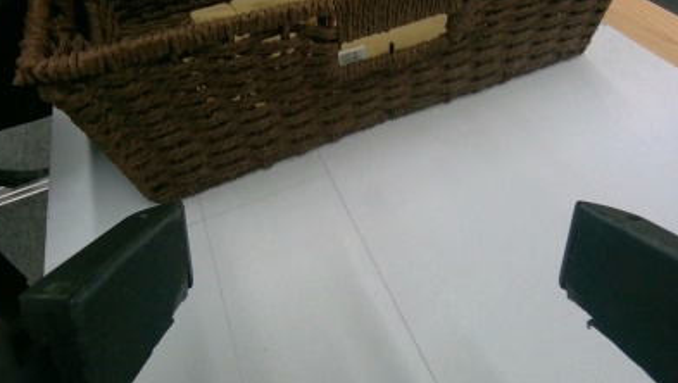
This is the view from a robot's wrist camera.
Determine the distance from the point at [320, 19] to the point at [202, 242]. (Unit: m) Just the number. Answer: 0.155
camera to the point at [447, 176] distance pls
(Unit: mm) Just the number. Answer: 260
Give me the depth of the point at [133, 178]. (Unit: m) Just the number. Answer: 0.236
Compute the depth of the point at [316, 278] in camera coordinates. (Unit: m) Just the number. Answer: 0.226
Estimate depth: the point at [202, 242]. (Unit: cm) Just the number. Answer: 24.5
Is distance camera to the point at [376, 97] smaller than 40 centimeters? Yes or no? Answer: yes
